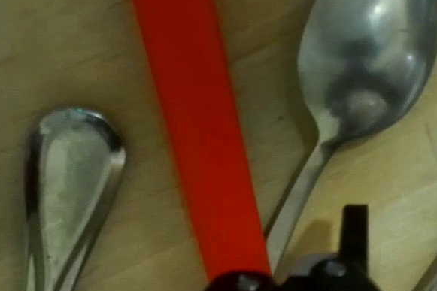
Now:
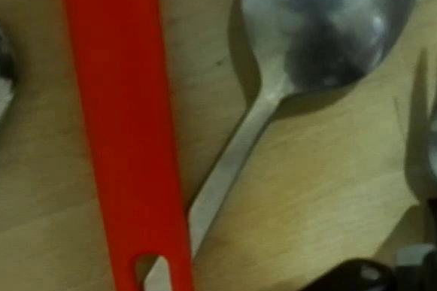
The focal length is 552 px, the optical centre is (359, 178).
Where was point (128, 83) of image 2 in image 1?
[214, 150]
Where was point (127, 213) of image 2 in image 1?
[221, 250]
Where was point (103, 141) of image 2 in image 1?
[198, 197]
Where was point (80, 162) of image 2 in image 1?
[176, 211]
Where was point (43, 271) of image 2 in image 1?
out of view
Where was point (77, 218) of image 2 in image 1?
[177, 255]
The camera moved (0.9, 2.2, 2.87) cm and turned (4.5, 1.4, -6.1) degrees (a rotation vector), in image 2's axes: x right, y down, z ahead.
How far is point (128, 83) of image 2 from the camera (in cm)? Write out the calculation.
Match in image 1: (214, 150)
Lens distortion: small
Without the rotation = (214, 150) rotated by (-4.5, -1.4, 6.1) degrees = (201, 177)
Disparity in y = 177 - 83 = 94 px
Pixels from centre = 177 - 178 = -1 px
Depth = (focal length * move down - pixels from centre * move ahead) / disparity = (552 * 2.2 - (-1) * 2.87) / 94 = (1214.4 - (-2.87)) / 94 = 1217.27 / 94 = 12.9 cm
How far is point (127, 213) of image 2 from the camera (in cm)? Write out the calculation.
Match in image 1: (221, 250)
Lens distortion: small
Without the rotation = (221, 250) rotated by (-4.5, -1.4, 6.1) degrees = (195, 279)
Disparity in x = 195 - 127 = 68 px
Pixels from centre = 195 - 359 = -164 px
Depth = (focal length * move right - pixels from centre * move ahead) / disparity = (552 * 0.9 - (-164) * 2.87) / 68 = (496.8 - (-470.68)) / 68 = 967.48 / 68 = 14.2 cm
